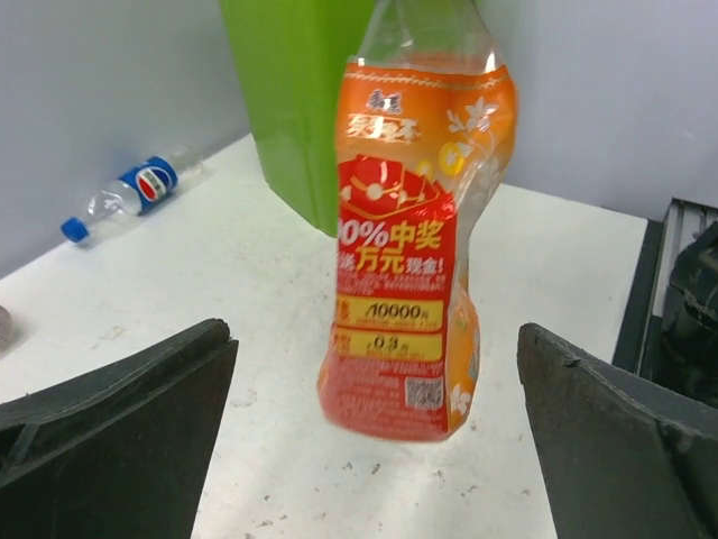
A vertical line starts at the photo's centre and slides sideways. To cross the blue-capped bottle at (131, 193) before reaching a side edge, which way should it slide, left or right?
A. right
B. left
Answer: B
To centre the blue-capped bottle at (131, 193) in the next shot, should the wrist yaw right or left?
A. right
B. left
Answer: B
